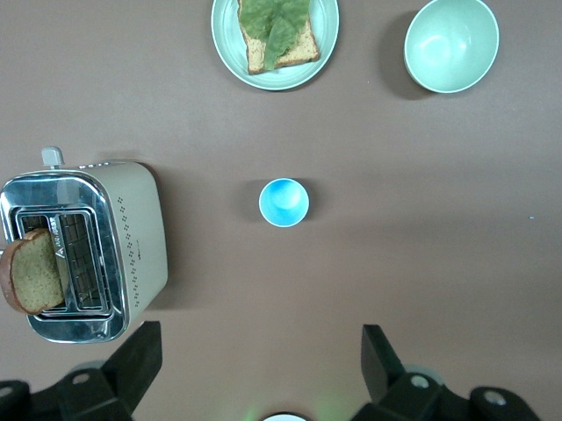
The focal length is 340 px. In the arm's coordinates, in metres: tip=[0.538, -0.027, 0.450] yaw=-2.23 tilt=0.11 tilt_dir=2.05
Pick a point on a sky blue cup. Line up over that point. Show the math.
Sky blue cup: at (284, 202)
Going straight down, the gripper lands at: (289, 203)
Gap right in the picture ~ -0.009 m
Gap up in the picture ~ 0.002 m
Picture right, in the arm's axes = (cos(yaw), sin(yaw)) = (cos(-2.23), sin(-2.23)) = (-0.612, -0.790)
Picture up, in the arm's axes = (-sin(yaw), cos(yaw)) = (0.790, -0.612)
Move = gap right * picture right + gap up * picture up = -0.009 * (-0.612, -0.790) + 0.002 * (0.790, -0.612) = (0.007, 0.006) m
New position = tip + move = (0.538, -0.027) + (0.007, 0.006) = (0.545, -0.021) m
Distance to move = sqrt(0.007**2 + 0.006**2) = 0.009 m
Lined up before the move (within 0.02 m)? 0.009 < 0.02, so yes
